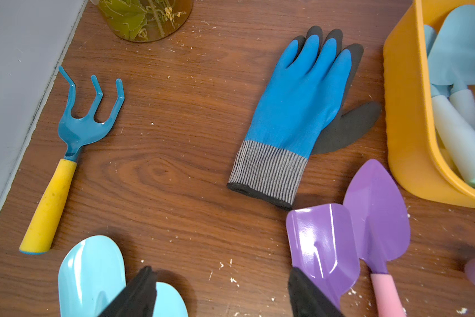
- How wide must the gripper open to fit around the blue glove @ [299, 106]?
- Roughly 8.4 cm.
